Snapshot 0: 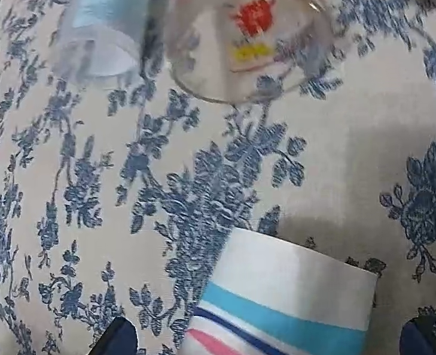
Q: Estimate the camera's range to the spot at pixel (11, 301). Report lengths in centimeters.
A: About 25.5 cm
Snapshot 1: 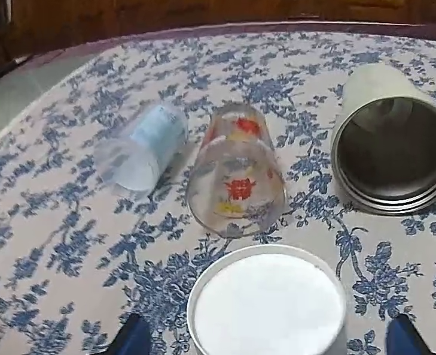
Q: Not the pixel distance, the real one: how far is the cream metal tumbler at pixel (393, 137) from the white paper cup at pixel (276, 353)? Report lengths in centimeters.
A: About 20.7 cm
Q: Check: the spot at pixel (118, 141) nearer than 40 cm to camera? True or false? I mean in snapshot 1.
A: True
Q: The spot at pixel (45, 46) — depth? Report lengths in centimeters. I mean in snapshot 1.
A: About 167.6 cm
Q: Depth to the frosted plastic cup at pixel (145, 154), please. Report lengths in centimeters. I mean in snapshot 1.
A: About 29.9 cm
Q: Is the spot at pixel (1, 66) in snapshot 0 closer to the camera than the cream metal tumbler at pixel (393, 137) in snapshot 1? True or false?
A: False
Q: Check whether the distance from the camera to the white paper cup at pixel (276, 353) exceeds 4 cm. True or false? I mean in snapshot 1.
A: True
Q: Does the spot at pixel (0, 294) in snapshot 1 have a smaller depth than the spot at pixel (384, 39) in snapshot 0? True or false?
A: False
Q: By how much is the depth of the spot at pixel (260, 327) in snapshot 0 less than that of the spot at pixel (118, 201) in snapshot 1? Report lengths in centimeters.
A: 22.7 cm
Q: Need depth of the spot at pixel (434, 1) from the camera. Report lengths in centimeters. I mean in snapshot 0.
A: About 13.6 cm
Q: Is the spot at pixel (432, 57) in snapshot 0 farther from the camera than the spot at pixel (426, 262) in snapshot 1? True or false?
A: False
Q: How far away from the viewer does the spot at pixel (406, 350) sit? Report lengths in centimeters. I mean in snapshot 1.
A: About 8.5 cm
